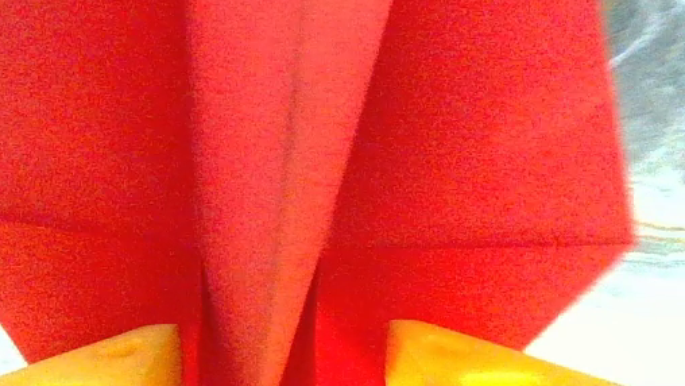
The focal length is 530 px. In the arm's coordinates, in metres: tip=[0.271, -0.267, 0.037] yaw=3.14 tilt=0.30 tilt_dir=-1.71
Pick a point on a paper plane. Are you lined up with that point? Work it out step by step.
Paper plane: at (282, 97)
Spot straight below the gripper: (281, 351)
Error right in the picture ≈ 0.000 m
Error up in the picture ≈ 0.044 m
Picture right, in the arm's axes = (cos(yaw), sin(yaw)) = (cos(3.14), sin(3.14)) = (-1.000, 0.002)
Picture up, in the arm's axes = (-sin(yaw), cos(yaw)) = (-0.002, -1.000)
Move = error right * picture right + error up * picture up = 0.000 * (-1.000, 0.002) + 0.044 * (-0.002, -1.000) = (0.000, -0.044) m
New position = tip + move = (0.271, -0.267) + (0.000, -0.044) = (0.271, -0.311) m
Distance to move = sqrt(0.000^2 + (-0.044)^2) = 0.044 m
Lined up (within 0.02 m)? 0.044 >= 0.02, so no
